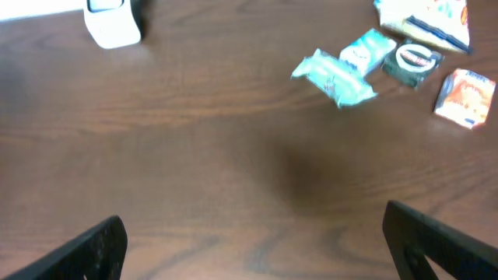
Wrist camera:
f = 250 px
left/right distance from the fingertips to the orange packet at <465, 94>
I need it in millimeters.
right by 295
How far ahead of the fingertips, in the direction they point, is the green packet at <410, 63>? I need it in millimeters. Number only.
319
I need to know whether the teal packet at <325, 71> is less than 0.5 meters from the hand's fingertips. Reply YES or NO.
YES
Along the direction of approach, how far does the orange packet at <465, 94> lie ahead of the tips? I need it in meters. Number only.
0.264
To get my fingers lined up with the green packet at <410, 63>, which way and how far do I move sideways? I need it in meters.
right by 0.243
